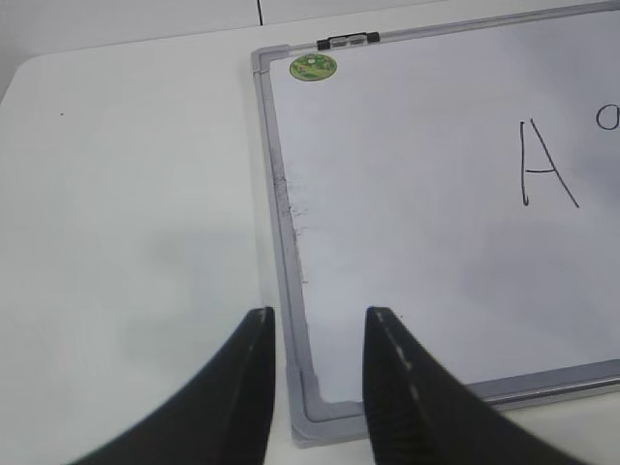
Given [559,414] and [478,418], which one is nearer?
[478,418]

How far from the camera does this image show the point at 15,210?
446 mm

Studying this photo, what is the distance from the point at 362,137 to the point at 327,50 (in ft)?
0.518

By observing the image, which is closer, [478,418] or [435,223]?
[478,418]

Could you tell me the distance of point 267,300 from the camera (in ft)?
1.188

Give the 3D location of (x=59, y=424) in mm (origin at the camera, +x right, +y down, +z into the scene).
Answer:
(-165, 137, 315)

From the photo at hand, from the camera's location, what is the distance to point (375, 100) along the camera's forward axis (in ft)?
1.651

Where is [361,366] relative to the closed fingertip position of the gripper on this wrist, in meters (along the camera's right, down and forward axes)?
(0.032, 0.069, 0.200)

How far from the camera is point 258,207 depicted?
0.423m

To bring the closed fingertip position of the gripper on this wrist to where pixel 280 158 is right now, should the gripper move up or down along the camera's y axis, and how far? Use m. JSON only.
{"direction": "up", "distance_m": 0.088}

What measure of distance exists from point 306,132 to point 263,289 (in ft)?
0.599

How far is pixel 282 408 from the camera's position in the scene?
12.22 inches

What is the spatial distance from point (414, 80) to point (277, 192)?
209 mm

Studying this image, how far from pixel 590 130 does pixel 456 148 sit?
0.412ft

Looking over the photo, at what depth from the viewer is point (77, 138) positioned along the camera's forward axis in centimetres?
50.7

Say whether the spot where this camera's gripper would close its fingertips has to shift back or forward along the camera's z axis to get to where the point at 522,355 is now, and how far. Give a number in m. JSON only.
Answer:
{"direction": "forward", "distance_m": 0.197}

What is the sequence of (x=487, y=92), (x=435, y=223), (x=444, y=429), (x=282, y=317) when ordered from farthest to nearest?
(x=487, y=92), (x=435, y=223), (x=282, y=317), (x=444, y=429)

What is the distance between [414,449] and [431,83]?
0.490 metres

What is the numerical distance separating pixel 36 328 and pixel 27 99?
0.319 meters

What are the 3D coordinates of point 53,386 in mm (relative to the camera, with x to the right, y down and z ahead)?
(-178, 117, 333)

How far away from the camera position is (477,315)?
1.109 ft

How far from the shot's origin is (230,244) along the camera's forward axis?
399 mm

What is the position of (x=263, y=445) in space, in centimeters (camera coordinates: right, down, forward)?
(-1.0, 4.8, 10.1)

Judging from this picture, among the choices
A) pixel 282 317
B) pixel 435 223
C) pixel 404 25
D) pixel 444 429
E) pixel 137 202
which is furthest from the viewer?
pixel 404 25

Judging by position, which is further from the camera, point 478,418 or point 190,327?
point 190,327

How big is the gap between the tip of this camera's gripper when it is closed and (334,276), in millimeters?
249

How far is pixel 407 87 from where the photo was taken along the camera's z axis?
51.2 cm
